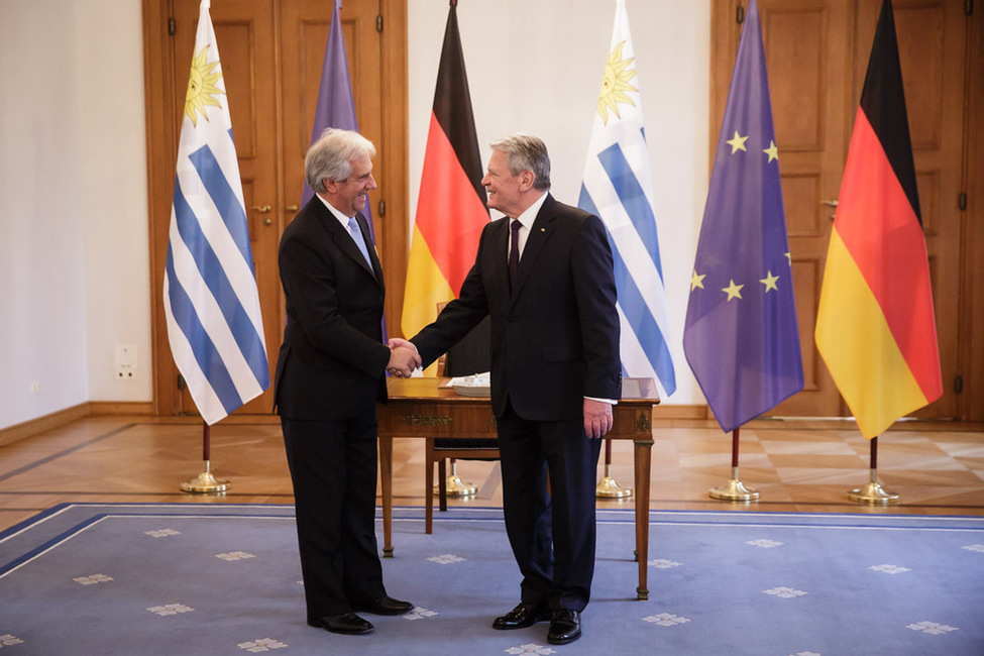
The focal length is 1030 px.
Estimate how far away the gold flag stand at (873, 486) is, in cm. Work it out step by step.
Edges: (873, 437), (873, 504)
Actual span ≈ 32.3 cm
Span in the image = 504 - 437 = 67 px
Distance from the camera = focal length * actual span / span in the image = 1030 * 32.3 / 67 = 496.6 cm
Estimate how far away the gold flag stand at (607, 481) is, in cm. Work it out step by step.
Edges: (609, 438), (607, 499)
Actual span ≈ 29.7 cm
Span in the image = sqrt((609 - 607)^2 + (499 - 438)^2) = 61 px
Distance from the camera = focal length * actual span / span in the image = 1030 * 29.7 / 61 = 501.5 cm
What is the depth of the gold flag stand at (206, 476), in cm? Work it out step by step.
Edges: (207, 423), (182, 492)
Actual span ≈ 36.1 cm
Span in the image = sqrt((207 - 182)^2 + (492 - 423)^2) = 73 px
Distance from the camera = focal length * actual span / span in the image = 1030 * 36.1 / 73 = 509.4 cm
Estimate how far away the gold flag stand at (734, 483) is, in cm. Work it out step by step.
Edges: (739, 429), (712, 499)
Actual span ≈ 36.1 cm
Span in the image = sqrt((739 - 712)^2 + (499 - 429)^2) = 75 px
Distance from the camera = focal length * actual span / span in the image = 1030 * 36.1 / 75 = 495.8 cm
